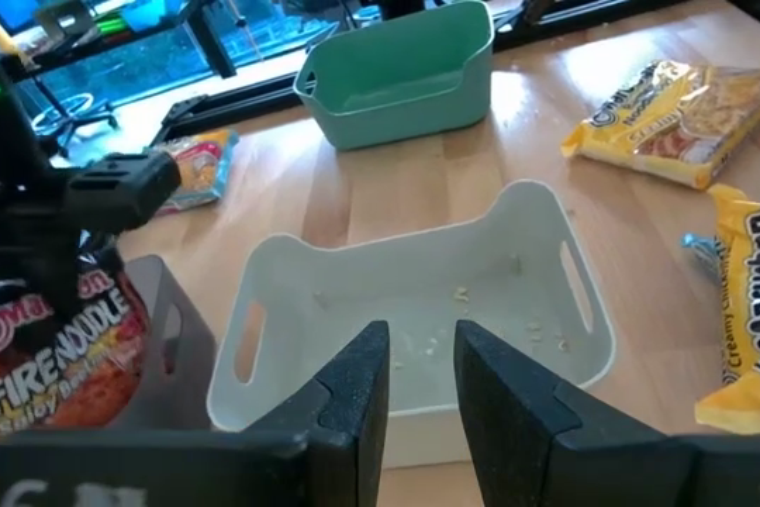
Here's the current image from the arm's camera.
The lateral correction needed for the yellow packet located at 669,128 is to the right.
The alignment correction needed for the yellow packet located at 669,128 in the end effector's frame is 21.3 cm to the right and 3.1 cm up.
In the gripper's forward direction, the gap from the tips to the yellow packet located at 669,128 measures 26.3 cm.
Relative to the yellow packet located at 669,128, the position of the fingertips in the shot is lower.
